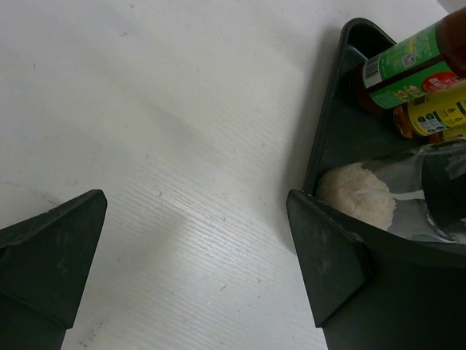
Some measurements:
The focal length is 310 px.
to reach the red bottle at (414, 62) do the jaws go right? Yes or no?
yes
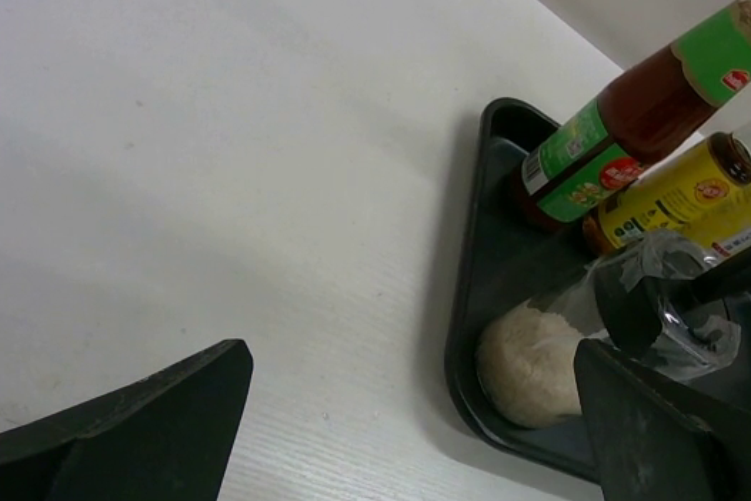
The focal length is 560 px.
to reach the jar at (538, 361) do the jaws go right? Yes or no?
yes
